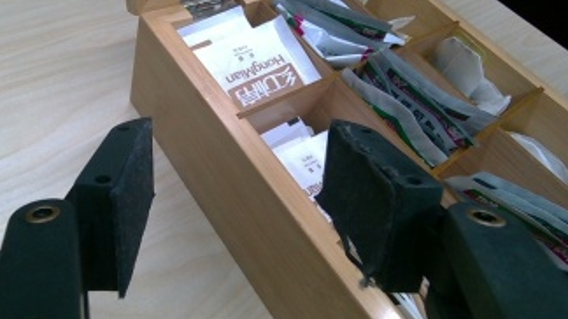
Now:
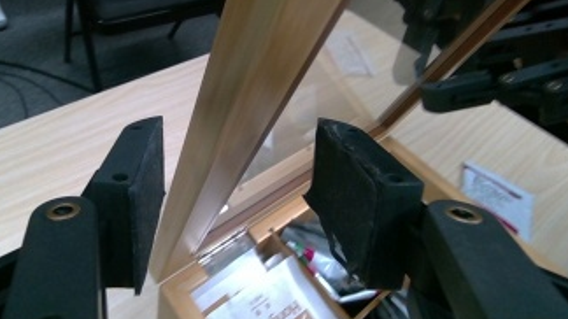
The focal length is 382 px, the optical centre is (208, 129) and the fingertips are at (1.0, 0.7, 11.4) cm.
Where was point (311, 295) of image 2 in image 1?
[296, 52]
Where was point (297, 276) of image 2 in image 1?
[284, 34]
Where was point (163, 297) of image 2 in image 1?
[144, 27]
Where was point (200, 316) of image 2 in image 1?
[186, 47]
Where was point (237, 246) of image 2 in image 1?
[224, 3]
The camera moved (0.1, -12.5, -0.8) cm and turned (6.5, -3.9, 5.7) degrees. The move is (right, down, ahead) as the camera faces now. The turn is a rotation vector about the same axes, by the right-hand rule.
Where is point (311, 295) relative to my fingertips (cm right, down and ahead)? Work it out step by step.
Same point in image 1: (296, 52)
Lens distortion: small
Corrected for the turn = (296, 52) rotated by (-6.5, 3.9, -5.7) degrees = (316, 86)
Parallax in y = 86 - 295 = -209 px
Pixels from centre = 86 - 129 = -43 px
Depth = (focal length * move down - pixels from centre * move ahead) / parallax = (382 * (-12.5) - (-43) * (-0.8)) / (-209) = (-4775 - 34.4) / (-209) = -4809.4 / (-209) = 23.0 cm
Right of the camera = (x - centre x) * depth / focal length = (311 - 208) * 23.0 / 382 = 6.2 cm
Down from the camera = (y - centre y) * depth / focal length = (295 - 129) * 23.0 / 382 = 10.0 cm
Offset = (right, down, depth) - fingertips = (6.2, 10.0, 23.0) - (1.0, 0.7, 11.4) = (5.2, 9.3, 11.6) cm
Between the fingers? no
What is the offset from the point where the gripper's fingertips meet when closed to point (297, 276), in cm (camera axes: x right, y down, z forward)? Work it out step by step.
Same point in image 1: (284, 34)
Lens distortion: small
Corrected for the turn = (284, 34) rotated by (-6.5, 3.9, -5.7) degrees = (302, 70)
Parallax in y = 70 - 276 = -206 px
Pixels from centre = 70 - 129 = -59 px
Depth = (focal length * move down - pixels from centre * move ahead) / parallax = (382 * (-12.5) - (-59) * (-0.8)) / (-206) = (-4775 - 47.2) / (-206) = -4822.2 / (-206) = 23.4 cm
Right of the camera = (x - centre x) * depth / focal length = (297 - 208) * 23.4 / 382 = 5.5 cm
Down from the camera = (y - centre y) * depth / focal length = (276 - 129) * 23.4 / 382 = 9.0 cm
Offset = (right, down, depth) - fingertips = (5.5, 9.0, 23.4) - (1.0, 0.7, 11.4) = (4.5, 8.3, 12.0) cm
Between the fingers? no
